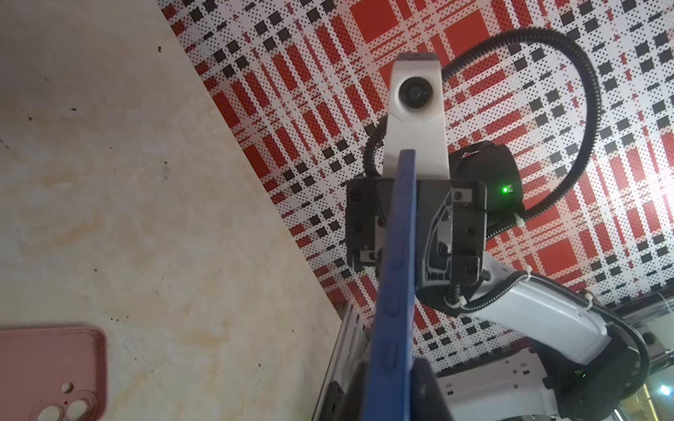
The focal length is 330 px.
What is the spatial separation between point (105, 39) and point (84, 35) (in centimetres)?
2.8

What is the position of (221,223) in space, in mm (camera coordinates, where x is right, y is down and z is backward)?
(-168, 17, -534)

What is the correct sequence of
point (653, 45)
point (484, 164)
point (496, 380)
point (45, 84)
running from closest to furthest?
point (484, 164) < point (45, 84) < point (496, 380) < point (653, 45)

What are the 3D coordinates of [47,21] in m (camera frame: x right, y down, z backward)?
(-0.321, -0.202, -0.422)

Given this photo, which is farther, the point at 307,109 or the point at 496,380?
the point at 307,109

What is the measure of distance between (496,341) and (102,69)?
2.862ft

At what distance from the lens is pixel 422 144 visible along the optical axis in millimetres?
210

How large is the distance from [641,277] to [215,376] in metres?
0.827

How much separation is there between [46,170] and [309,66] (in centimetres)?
43.1

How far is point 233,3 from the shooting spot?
2.125ft

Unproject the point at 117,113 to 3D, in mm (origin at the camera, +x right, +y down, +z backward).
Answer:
(-266, -115, -453)

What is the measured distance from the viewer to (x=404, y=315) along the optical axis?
0.258 ft

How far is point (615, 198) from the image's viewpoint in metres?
0.590

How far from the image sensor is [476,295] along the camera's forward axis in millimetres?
323

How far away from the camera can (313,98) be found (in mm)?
669

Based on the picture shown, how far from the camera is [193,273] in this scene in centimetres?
45.3

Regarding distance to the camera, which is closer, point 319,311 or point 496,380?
point 496,380

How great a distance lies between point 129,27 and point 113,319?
402mm

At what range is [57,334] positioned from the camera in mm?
317

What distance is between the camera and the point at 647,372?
1.064ft

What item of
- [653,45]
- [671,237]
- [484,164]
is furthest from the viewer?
[671,237]

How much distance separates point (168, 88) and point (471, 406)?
24.26 inches

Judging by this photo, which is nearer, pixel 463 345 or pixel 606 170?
pixel 606 170
